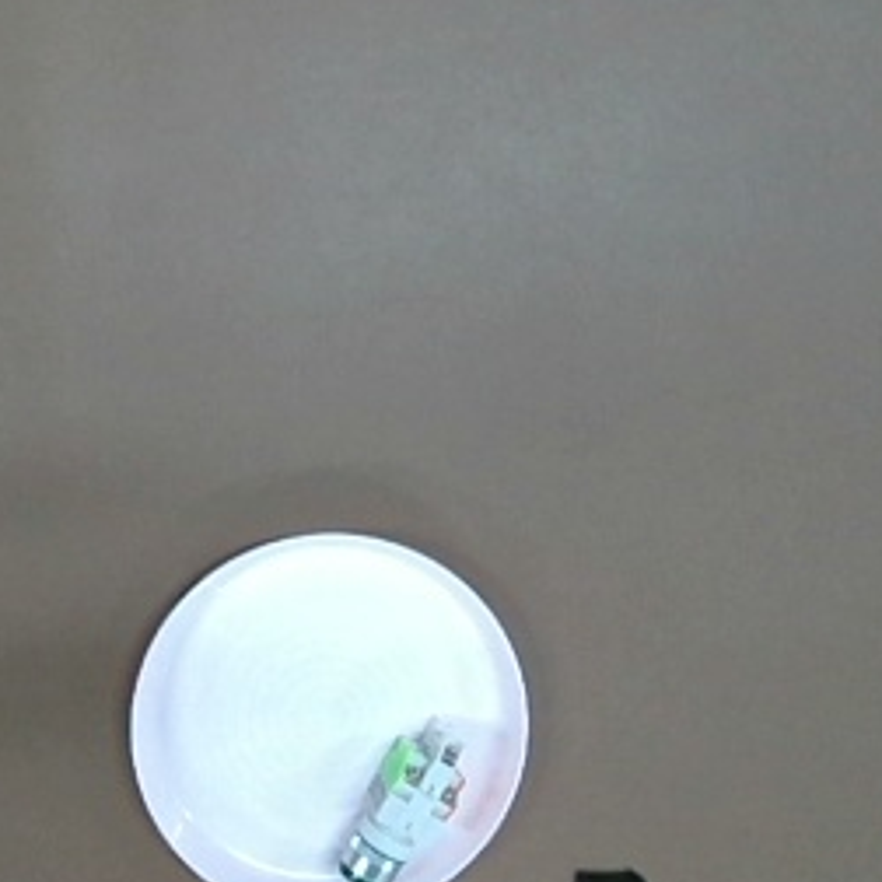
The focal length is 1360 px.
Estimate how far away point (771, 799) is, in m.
0.654
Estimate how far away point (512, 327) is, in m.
0.631
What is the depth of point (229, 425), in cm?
63.1
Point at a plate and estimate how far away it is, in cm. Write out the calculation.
Location: (313, 649)
Endpoints: (131, 726), (526, 726)
Size in pixels = 526 - 131 = 395 px
Real size ≈ 18.5 cm
Distance from the camera = focal length × real size / size in pixels = 1360 × 18.5 / 395 = 63.7 cm
